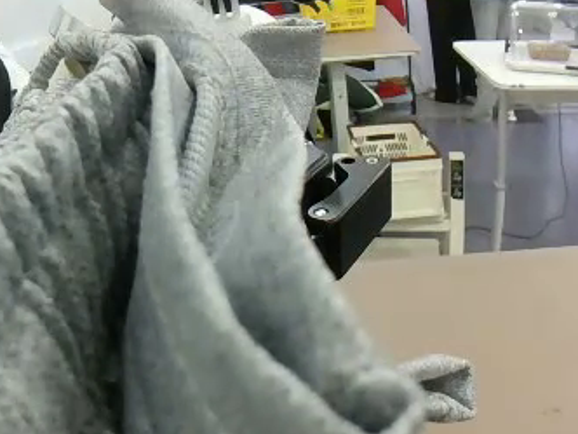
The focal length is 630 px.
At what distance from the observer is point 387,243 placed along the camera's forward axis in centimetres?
227.5

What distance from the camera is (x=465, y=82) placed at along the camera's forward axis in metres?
4.428

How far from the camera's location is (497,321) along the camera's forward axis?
2.365ft

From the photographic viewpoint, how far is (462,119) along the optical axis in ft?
13.548

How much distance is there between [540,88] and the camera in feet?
5.325

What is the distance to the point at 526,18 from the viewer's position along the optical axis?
1.744m

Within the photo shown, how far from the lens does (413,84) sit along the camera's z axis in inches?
172.34

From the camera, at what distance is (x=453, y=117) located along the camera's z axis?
13.768ft

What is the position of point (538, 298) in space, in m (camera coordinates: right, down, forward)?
(0.317, 0.099, 0.749)

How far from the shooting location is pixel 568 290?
29.75 inches

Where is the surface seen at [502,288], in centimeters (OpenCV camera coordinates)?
(27.7, 8.9, 78.0)
